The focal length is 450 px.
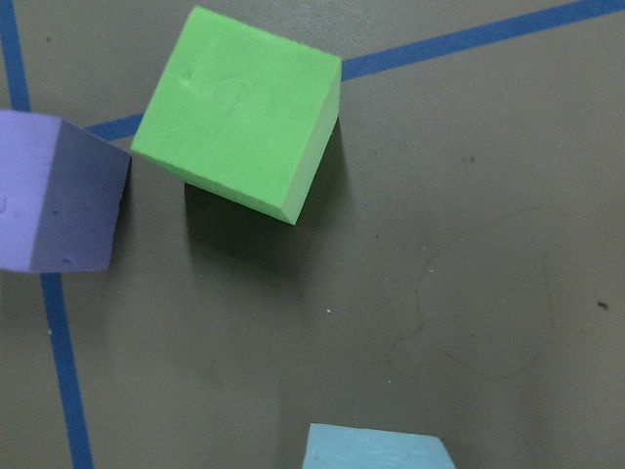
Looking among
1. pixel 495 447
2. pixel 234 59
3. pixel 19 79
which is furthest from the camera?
pixel 19 79

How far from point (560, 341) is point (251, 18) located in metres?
0.22

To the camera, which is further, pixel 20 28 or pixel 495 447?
pixel 20 28

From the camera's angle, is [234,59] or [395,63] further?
[395,63]

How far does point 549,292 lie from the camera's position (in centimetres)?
21.0

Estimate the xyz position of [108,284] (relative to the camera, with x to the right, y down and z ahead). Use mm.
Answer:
(-101, 26, 222)

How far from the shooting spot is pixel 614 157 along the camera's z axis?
213mm

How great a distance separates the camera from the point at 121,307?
0.22 meters

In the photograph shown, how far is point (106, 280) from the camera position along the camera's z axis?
0.729 ft

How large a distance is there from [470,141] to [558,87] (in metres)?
0.05

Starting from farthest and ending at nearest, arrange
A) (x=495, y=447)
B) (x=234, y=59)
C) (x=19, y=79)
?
(x=19, y=79)
(x=495, y=447)
(x=234, y=59)

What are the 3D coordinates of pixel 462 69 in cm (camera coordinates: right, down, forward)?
(7.3, -8.0, 22.0)

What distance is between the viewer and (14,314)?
224 mm

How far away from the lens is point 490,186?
0.21 metres

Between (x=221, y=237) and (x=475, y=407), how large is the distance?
0.14 m

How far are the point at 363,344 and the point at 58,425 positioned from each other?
153 millimetres

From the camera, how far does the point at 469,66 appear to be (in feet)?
0.72

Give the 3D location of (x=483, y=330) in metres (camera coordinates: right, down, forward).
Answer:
(0.080, 0.046, 0.210)

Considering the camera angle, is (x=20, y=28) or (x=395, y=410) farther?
(x=20, y=28)

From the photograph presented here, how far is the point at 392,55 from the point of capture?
0.732ft

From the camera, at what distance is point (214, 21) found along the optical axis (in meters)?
0.17

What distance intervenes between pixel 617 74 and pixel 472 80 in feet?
0.23

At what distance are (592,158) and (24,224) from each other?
24.6 centimetres
